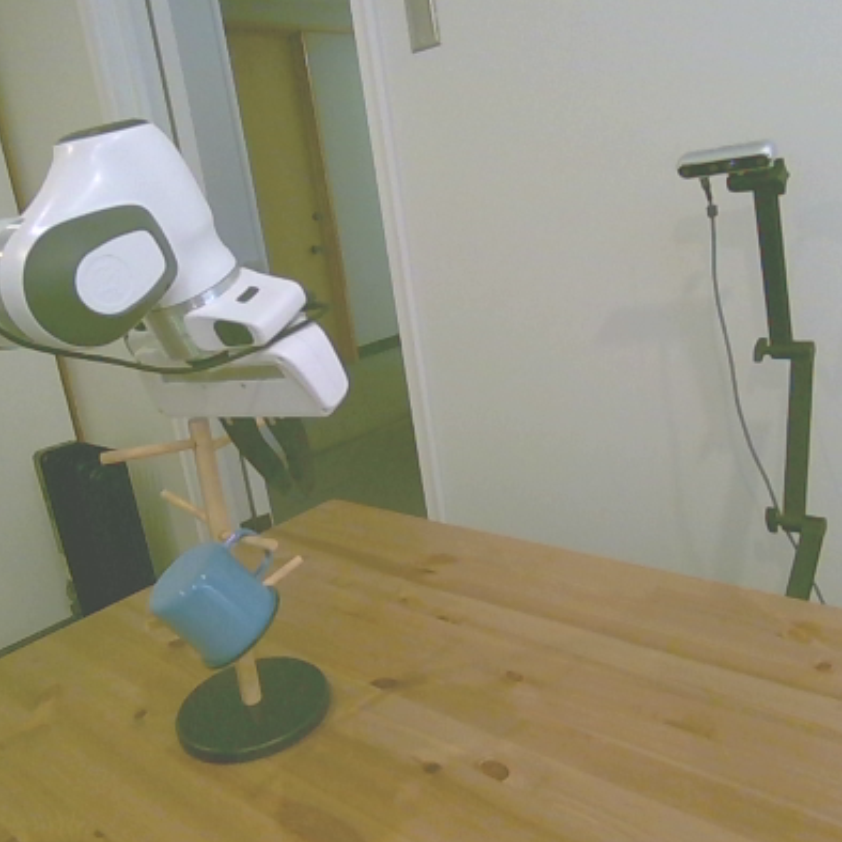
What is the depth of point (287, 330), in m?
0.659
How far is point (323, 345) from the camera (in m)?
0.675
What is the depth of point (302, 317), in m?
0.673
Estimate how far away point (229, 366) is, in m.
0.697
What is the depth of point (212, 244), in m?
0.650
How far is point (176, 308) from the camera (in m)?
0.642
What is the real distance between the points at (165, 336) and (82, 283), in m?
0.114
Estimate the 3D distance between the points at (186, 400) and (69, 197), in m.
0.225
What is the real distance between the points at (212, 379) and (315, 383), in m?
0.107
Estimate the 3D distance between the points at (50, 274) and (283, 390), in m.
0.201
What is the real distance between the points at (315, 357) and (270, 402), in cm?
6.7
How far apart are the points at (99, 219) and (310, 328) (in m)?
0.174
